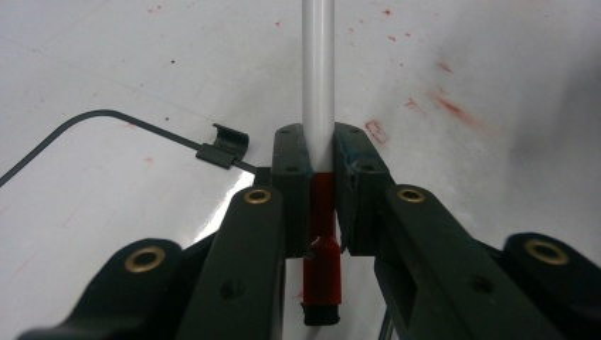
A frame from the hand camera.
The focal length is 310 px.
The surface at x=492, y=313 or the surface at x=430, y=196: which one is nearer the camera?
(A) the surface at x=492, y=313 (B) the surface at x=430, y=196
A
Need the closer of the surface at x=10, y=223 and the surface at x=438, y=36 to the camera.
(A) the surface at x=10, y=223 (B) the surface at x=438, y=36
A
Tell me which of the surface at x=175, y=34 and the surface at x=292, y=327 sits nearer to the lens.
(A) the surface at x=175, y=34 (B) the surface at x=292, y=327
B
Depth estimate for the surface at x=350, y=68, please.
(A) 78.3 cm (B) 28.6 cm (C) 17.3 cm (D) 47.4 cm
C
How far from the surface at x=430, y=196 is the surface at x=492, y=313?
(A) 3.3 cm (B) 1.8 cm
A
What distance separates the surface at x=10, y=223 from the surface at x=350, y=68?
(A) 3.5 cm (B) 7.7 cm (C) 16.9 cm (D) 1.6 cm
C
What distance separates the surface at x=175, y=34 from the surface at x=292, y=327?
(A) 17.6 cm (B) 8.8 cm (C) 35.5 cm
A
